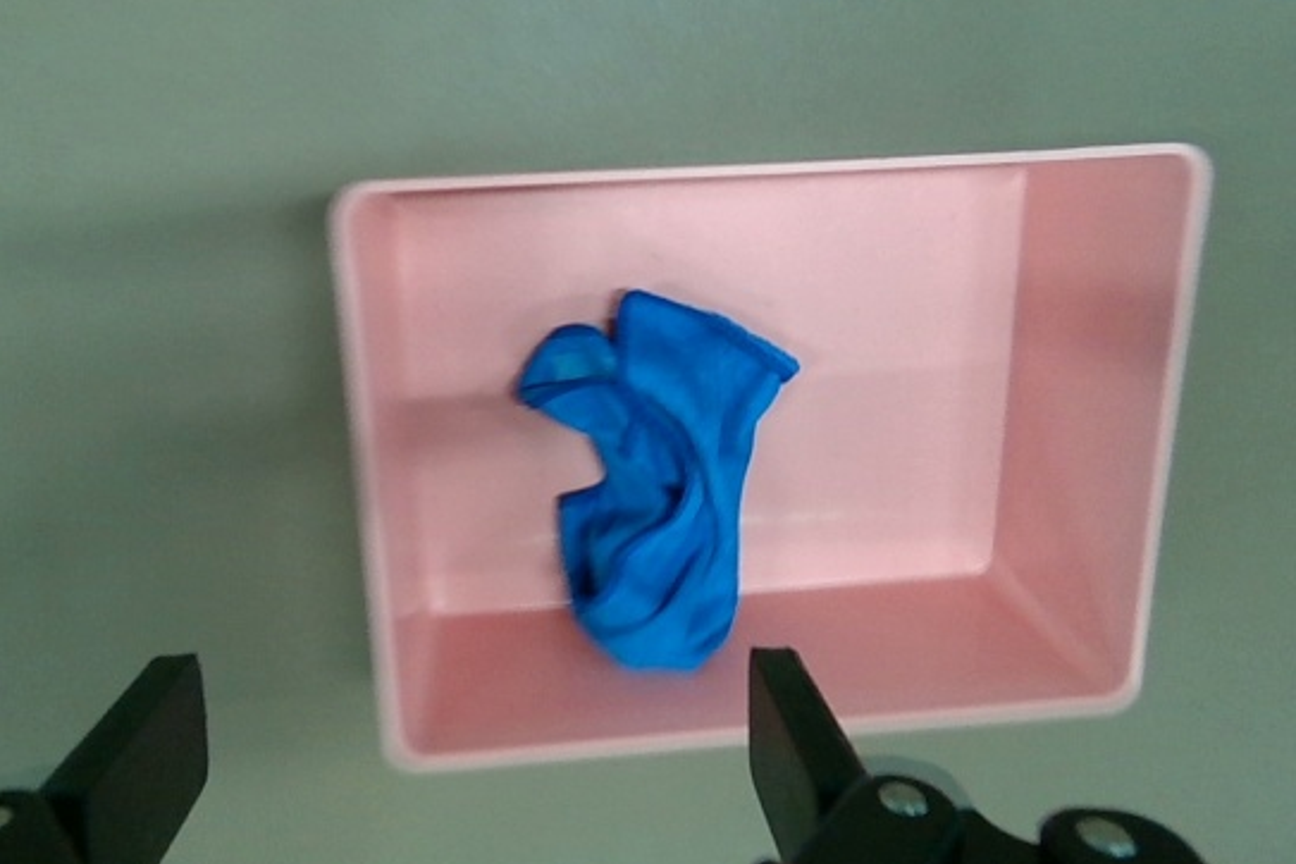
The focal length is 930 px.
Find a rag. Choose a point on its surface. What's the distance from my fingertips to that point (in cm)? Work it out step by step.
Where the fingertips would meet: pixel (477, 667), depth ≈ 16.4 cm
Rag: pixel (657, 497), depth ≈ 42.4 cm
Ahead = object depth - fingertip depth = 42.4 - 16.4 = 26.0 cm
Right of the fingertips ≈ 6.5 cm
Down from the fingertips ≈ 1.7 cm
Straight-line distance = sqrt(ahead^2 + right^2 + down^2) = sqrt(26.0^2 + 6.5^2 + 1.7^2) = 26.9 cm
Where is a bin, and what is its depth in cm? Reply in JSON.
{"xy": [1106, 375], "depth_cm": 39.2}
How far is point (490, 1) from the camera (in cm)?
39.8
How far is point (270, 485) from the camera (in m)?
0.45
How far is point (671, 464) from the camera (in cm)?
42.4
